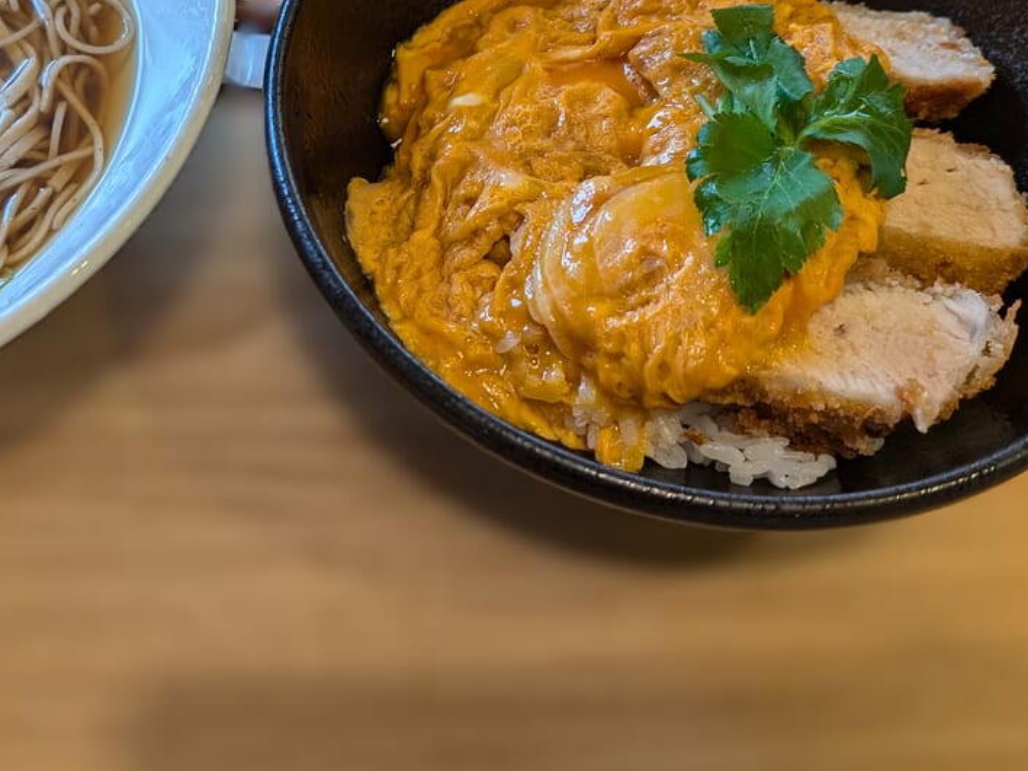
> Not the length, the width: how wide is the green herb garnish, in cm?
The green herb garnish: about 3.7 cm.
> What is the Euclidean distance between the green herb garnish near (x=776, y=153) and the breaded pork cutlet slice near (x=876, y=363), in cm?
The distance is about 4.3 cm.
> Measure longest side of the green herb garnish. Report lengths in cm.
Estimated 5.3 cm.
